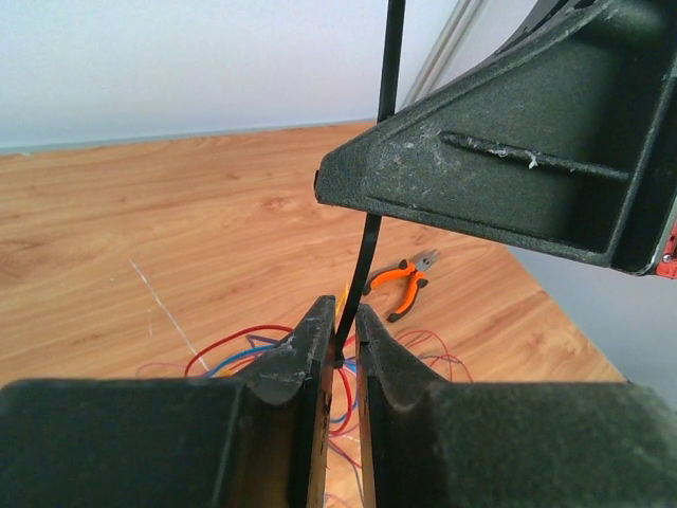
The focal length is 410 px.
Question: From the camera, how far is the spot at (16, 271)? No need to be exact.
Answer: roughly 40 cm

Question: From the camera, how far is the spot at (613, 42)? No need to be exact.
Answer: roughly 11 cm

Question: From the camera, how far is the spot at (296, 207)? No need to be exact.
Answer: roughly 59 cm

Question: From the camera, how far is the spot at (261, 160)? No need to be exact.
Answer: roughly 63 cm

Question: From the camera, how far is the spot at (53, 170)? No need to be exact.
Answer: roughly 48 cm

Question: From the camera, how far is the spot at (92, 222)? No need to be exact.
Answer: roughly 46 cm

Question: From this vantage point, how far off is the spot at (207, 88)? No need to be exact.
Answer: roughly 58 cm

